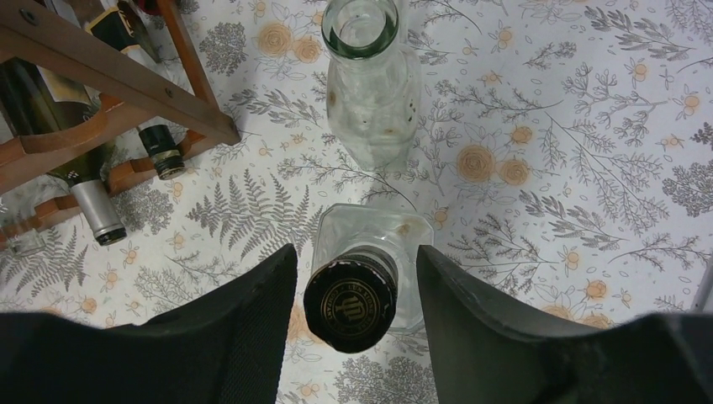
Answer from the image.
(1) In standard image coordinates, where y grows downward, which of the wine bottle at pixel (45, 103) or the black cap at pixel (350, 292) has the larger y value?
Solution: The black cap.
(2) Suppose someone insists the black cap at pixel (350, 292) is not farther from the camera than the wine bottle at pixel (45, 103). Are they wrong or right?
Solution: Right.
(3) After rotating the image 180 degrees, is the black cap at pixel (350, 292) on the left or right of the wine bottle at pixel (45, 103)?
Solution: Left.
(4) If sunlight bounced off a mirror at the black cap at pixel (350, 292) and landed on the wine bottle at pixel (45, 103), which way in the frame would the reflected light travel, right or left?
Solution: Left.
